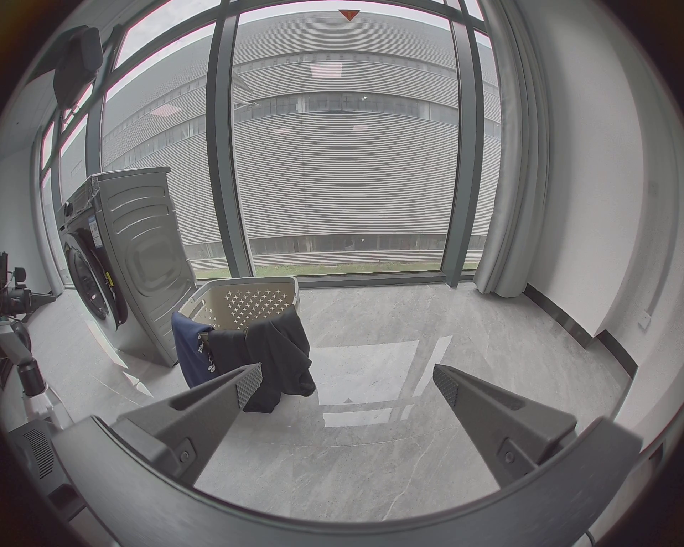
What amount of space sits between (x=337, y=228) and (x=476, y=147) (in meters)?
0.991

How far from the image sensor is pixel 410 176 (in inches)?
40.52

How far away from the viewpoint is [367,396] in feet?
1.896

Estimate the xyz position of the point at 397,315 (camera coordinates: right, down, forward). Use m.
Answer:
(0.303, 0.233, 0.979)

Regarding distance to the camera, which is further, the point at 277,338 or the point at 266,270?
the point at 266,270

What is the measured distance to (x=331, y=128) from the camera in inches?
34.66

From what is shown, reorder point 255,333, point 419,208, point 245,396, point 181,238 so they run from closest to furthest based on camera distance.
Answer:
point 245,396 < point 255,333 < point 181,238 < point 419,208

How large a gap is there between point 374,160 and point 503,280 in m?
1.129

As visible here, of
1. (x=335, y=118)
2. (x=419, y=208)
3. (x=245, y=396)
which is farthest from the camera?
(x=419, y=208)

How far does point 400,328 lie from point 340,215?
2.454ft

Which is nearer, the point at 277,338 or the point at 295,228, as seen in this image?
the point at 277,338

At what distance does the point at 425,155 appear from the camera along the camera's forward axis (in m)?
0.967

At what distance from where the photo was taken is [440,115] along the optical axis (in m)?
0.841

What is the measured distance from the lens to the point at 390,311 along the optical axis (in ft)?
3.330

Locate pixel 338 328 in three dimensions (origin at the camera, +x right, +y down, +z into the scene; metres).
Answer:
(-0.019, 0.274, 0.903)

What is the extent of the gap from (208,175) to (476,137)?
1619mm

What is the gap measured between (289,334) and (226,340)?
0.176 meters

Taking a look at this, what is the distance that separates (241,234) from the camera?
3.635 ft

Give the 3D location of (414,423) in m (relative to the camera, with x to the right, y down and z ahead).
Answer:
(0.233, 0.489, 0.473)

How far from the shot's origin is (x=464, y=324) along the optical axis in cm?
87.7

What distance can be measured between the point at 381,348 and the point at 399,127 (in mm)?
1204

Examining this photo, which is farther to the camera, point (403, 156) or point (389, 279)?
point (389, 279)

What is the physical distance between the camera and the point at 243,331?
438 millimetres
